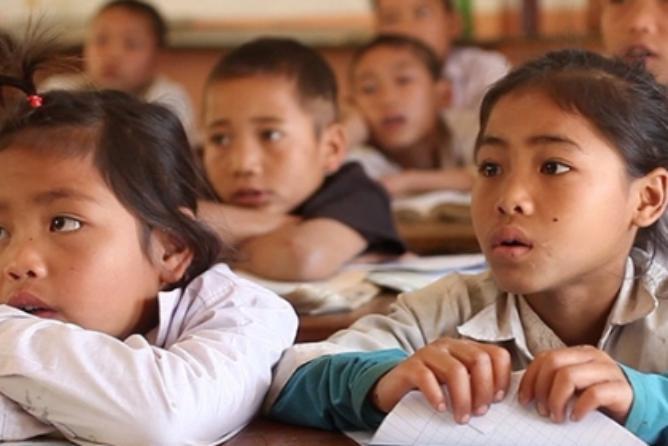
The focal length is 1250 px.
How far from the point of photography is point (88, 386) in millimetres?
1130

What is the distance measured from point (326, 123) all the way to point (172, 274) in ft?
3.93

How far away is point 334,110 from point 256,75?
0.22 metres

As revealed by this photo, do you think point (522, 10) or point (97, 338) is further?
point (522, 10)

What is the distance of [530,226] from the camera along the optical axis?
1310 millimetres

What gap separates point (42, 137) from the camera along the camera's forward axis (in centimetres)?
138

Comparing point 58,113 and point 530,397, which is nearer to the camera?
point 530,397

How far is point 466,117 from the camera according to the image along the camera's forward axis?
12.1 ft

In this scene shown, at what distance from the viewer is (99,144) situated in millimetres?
1389

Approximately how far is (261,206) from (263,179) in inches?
2.1

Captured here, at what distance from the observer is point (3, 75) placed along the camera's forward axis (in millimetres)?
1454

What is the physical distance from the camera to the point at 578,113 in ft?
4.45

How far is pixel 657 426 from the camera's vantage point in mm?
1088

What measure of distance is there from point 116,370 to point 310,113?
1446 millimetres

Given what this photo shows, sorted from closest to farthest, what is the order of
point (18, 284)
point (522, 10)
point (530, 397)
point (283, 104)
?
point (530, 397)
point (18, 284)
point (283, 104)
point (522, 10)

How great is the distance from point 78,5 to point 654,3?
387 centimetres

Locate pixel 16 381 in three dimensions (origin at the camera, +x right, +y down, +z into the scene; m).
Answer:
(-0.29, 0.15, 1.15)

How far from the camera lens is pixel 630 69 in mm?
1450

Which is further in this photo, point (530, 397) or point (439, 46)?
point (439, 46)

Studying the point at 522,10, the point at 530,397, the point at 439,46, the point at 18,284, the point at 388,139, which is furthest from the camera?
the point at 522,10

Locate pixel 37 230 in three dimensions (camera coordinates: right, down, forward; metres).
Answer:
(-0.31, 0.01, 1.32)

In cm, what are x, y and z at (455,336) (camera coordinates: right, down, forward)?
(14, 13, 144)

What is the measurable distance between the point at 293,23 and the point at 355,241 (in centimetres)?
362
